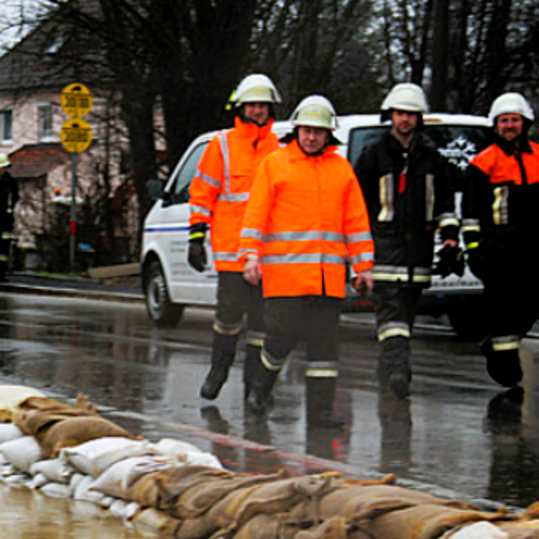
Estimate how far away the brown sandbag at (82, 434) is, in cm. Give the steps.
Endpoints: (41, 451), (125, 429)
Physical size ≈ 35.7 cm
Apparent size = √((125 - 41)² + (451 - 429)²) = 87 px
Focal length ≈ 1540 px
Distance from the camera = focal length · physical size / apparent size = 1540 · 35.7 / 87 = 631.9 cm
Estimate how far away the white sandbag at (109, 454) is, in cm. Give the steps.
Endpoints: (72, 465), (148, 442)
Physical size ≈ 31.4 cm
Apparent size = √((148 - 72)² + (465 - 442)²) = 79 px
Distance from the camera = focal length · physical size / apparent size = 1540 · 31.4 / 79 = 612.1 cm
